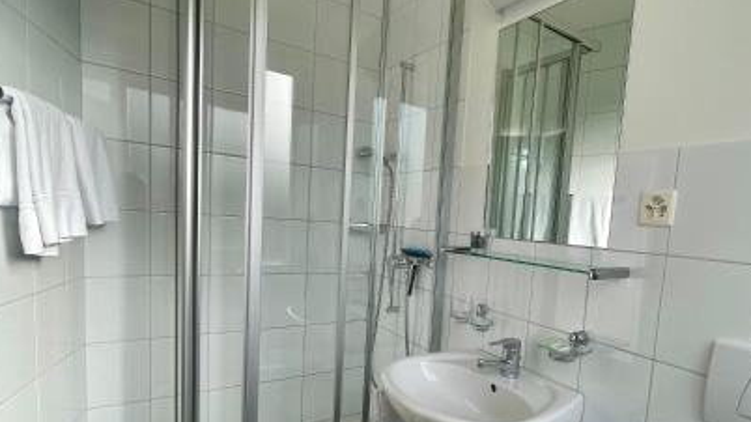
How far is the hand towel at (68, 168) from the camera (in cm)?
120.6
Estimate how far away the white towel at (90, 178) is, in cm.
138.2
